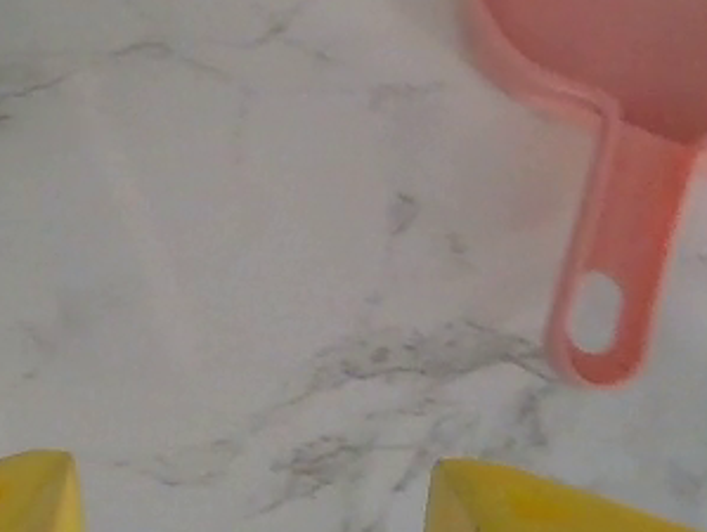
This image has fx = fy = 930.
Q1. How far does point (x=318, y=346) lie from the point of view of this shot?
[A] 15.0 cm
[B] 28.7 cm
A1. [B] 28.7 cm

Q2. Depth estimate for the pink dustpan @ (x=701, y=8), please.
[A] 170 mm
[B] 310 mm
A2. [B] 310 mm

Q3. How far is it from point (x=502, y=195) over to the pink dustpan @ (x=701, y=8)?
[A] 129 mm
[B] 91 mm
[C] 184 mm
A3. [B] 91 mm

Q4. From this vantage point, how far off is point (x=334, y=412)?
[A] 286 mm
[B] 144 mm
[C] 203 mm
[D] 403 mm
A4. [A] 286 mm

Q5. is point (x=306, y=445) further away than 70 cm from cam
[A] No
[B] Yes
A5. [A] No

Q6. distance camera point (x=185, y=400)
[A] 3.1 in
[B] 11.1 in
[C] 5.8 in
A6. [B] 11.1 in

